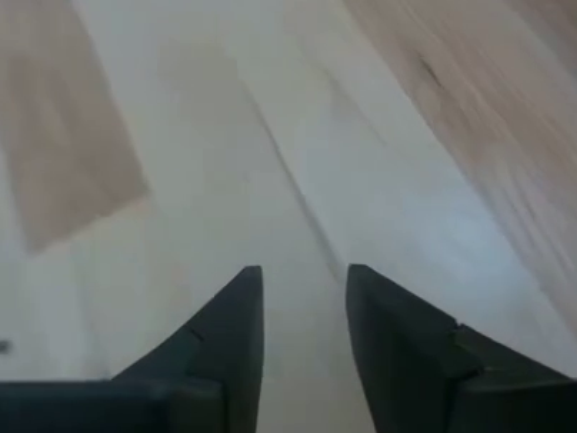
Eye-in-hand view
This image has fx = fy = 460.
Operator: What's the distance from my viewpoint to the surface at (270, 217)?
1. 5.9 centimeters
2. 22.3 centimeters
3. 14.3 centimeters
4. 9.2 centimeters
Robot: 3. 14.3 centimeters
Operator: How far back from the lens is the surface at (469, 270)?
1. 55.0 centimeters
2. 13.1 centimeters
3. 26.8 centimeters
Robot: 2. 13.1 centimeters
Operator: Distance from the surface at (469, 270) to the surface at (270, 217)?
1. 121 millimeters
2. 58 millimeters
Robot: 2. 58 millimeters
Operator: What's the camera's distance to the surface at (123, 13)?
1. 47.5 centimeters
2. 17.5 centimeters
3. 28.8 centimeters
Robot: 2. 17.5 centimeters
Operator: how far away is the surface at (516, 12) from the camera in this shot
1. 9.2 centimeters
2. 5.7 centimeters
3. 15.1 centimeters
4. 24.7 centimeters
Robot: 3. 15.1 centimeters
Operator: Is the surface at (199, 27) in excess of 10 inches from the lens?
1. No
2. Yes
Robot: 1. No
